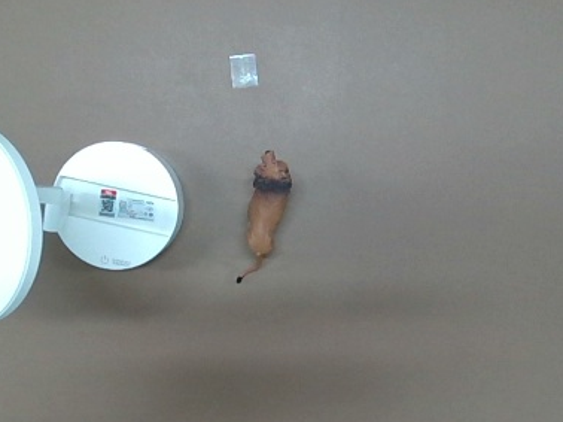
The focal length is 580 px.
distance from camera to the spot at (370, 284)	56 cm
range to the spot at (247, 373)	57 cm
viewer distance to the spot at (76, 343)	56 cm
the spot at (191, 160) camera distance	55 cm
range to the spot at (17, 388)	56 cm
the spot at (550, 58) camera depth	55 cm
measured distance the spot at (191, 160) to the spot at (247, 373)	22 cm
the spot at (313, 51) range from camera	55 cm
